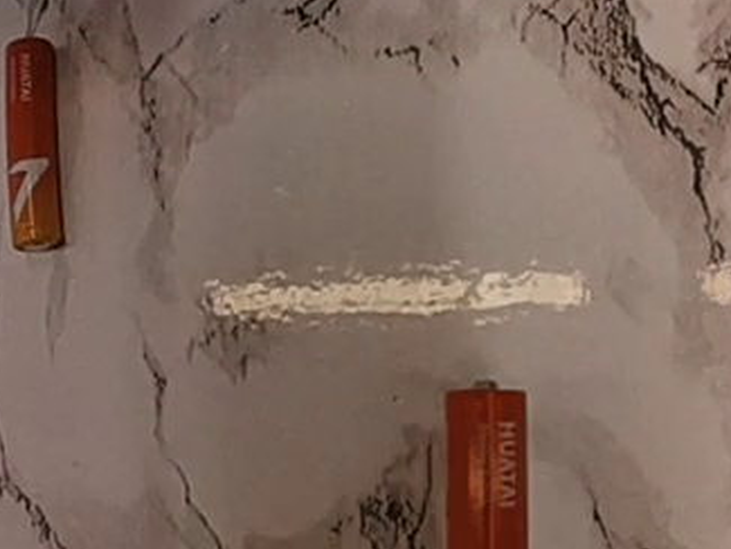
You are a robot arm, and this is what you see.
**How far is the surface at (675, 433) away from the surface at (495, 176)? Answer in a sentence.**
As the crow flies, the surface at (675, 433) to the surface at (495, 176) is 1.9 in.

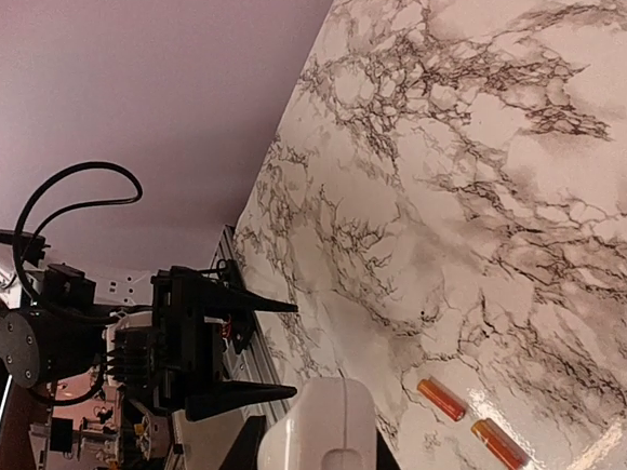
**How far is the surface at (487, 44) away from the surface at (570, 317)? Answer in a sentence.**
As the crow flies, the surface at (487, 44) to the surface at (570, 317) is 9.0 in.

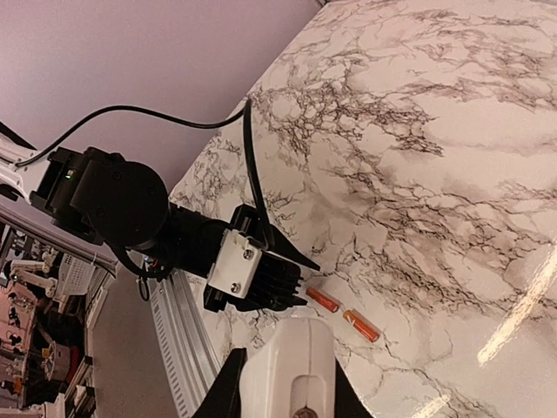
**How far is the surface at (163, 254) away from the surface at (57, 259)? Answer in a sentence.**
As the crow flies, the surface at (163, 254) to the surface at (57, 259) is 49.1 in.

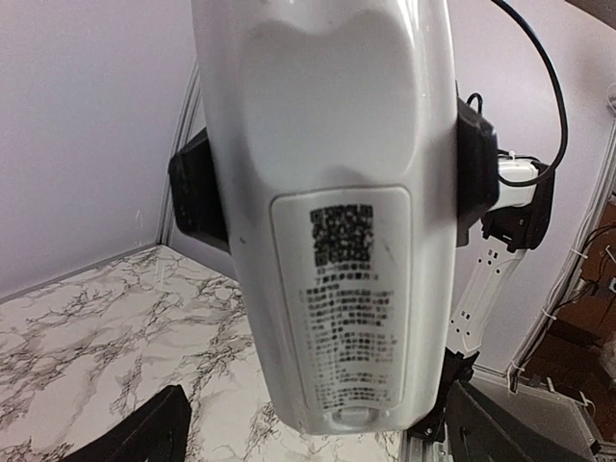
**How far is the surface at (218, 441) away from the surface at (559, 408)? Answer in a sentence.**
As the crow flies, the surface at (218, 441) to the surface at (559, 408) is 31.4 in.

